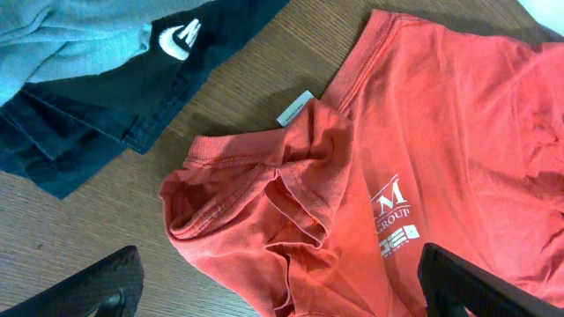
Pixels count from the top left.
Q: To back off from the white chest logo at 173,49, should the gripper head right or left in the camera's view?
A: Right.
Q: Sideways bump of the white chest logo with the gripper: trailing edge is right or left, camera view?
A: Right.
Q: Sweeping sideways from the photo's centre, which direction gets you to the edge without ever passing the T-shirt at 445,97, right or left?
A: Left.
Q: To centre the T-shirt at 445,97 in the frame, would a right or left pan of the camera help?
A: Right.
